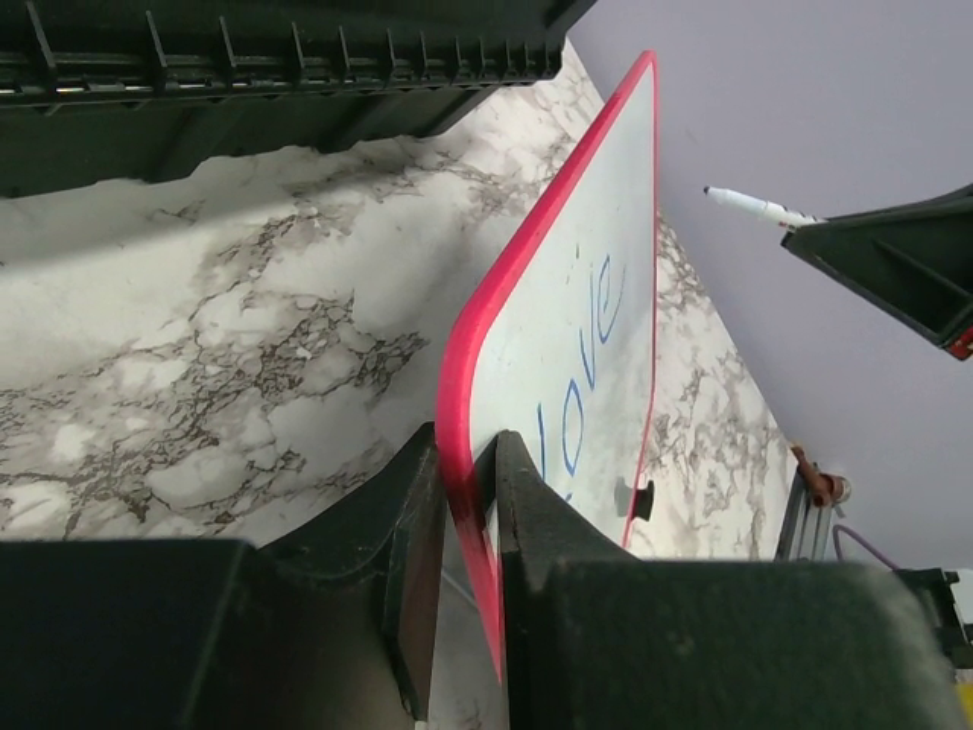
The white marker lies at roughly 29.2 cm from the camera.
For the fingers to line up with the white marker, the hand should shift 15.4 cm right.
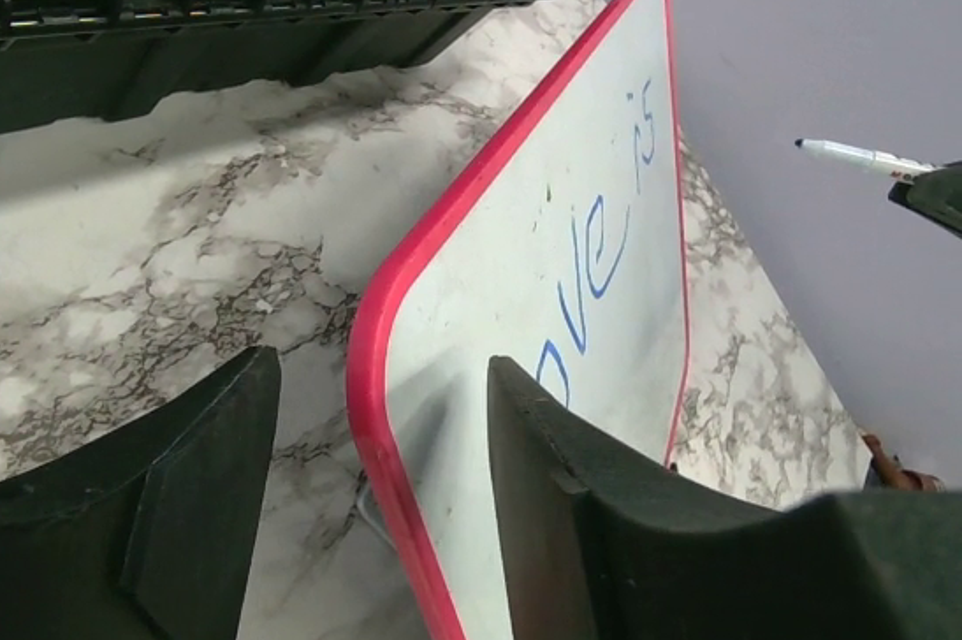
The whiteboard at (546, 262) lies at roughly 21.1 cm from the camera.
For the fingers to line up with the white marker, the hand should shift 22.0 cm right.
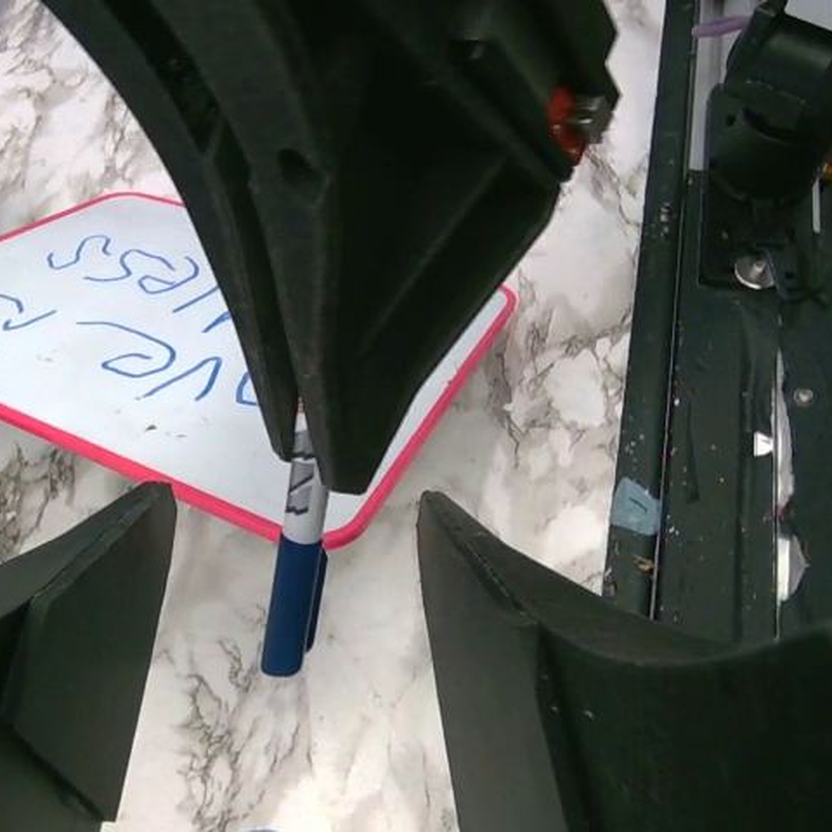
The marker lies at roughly 16.5 cm from the camera.
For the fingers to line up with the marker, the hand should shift 0.3 cm right.
